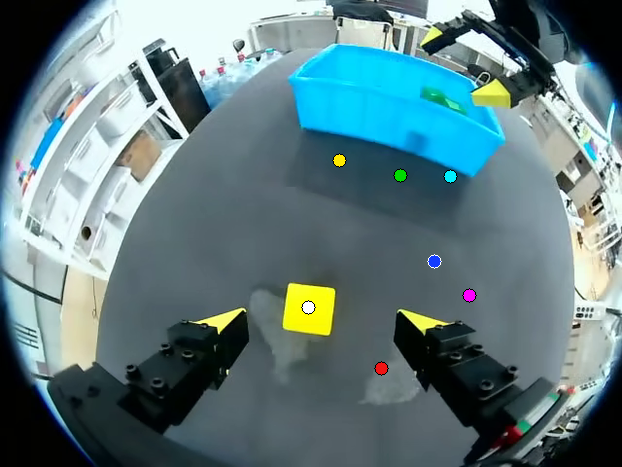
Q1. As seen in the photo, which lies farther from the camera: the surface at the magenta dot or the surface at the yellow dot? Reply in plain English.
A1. Farther: the surface at the yellow dot

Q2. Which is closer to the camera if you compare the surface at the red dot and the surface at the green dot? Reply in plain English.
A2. Should be the surface at the red dot.

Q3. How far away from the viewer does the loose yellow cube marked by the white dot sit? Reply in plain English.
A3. Approximately 5 inches.

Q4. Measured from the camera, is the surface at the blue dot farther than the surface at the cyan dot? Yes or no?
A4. No.

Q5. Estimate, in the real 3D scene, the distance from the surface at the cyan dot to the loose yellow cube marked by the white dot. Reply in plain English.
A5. I'd say 8 inches.

